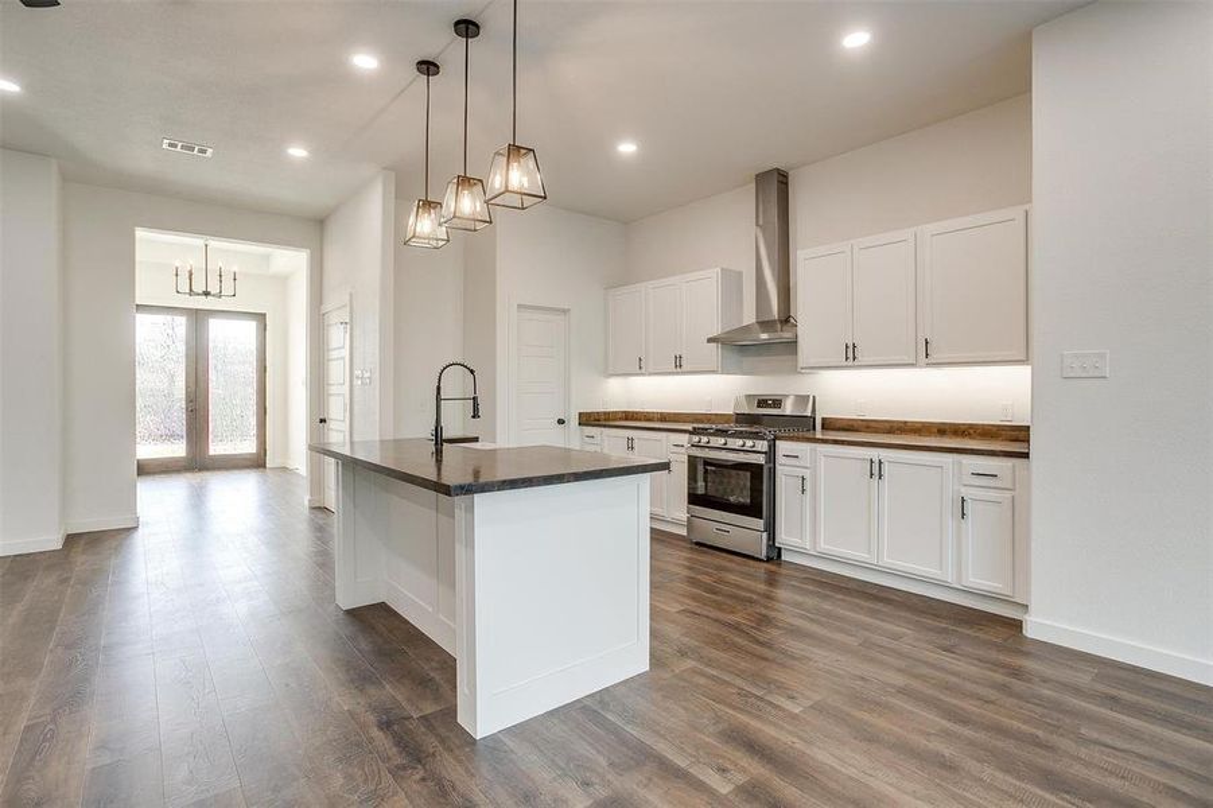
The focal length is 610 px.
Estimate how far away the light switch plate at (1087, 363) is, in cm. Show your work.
Endpoints: (1060, 365), (1109, 365)
Physical span ≈ 22.7 cm
Span in pixels = 1109 − 1060 = 49 px
Depth = focal length × physical span / span in pixels = 610 × 22.7 / 49 = 282.6 cm
